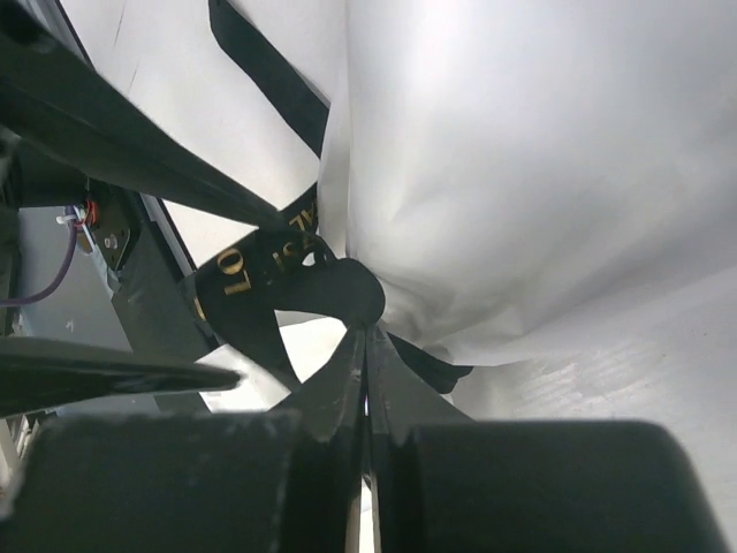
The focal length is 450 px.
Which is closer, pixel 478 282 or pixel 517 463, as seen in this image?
pixel 517 463

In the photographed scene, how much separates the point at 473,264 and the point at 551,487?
4.14 inches

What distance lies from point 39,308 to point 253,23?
2.000 feet

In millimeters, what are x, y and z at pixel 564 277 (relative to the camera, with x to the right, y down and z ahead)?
(52, -1, 119)

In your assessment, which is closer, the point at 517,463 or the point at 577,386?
the point at 517,463

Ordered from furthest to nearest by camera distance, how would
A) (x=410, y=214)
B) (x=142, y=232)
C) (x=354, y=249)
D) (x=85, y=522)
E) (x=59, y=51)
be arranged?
(x=142, y=232)
(x=354, y=249)
(x=410, y=214)
(x=59, y=51)
(x=85, y=522)

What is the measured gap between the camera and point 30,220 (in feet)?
2.021

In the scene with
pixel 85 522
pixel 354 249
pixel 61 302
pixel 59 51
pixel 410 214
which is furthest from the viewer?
pixel 61 302

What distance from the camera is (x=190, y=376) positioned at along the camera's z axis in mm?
131

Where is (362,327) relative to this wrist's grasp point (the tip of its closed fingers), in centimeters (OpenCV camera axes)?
(-0.1, -0.2, 0.2)

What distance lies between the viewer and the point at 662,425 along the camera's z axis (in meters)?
0.163

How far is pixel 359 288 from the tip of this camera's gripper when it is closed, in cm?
1.9

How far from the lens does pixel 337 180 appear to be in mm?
183

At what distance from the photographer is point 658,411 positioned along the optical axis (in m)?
0.163

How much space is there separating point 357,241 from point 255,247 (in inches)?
1.52

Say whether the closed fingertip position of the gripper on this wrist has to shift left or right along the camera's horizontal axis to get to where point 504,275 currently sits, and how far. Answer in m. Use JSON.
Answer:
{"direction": "right", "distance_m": 0.041}

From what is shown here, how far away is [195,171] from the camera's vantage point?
0.404 ft

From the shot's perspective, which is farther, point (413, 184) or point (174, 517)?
point (413, 184)

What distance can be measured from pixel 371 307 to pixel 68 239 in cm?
52.0

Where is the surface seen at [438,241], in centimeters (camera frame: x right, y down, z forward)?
(2.0, -1.2, 13.1)

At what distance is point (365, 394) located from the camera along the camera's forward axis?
0.305 ft

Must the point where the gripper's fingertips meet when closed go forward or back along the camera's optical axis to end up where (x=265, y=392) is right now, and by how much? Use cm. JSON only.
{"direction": "forward", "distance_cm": 10.9}

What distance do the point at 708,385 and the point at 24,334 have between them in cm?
89.9

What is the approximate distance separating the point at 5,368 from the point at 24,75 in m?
0.062

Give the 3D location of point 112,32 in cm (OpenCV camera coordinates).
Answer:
(-21.9, -21.2, 37.7)

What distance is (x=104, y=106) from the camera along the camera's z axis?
105mm

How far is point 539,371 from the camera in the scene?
190mm
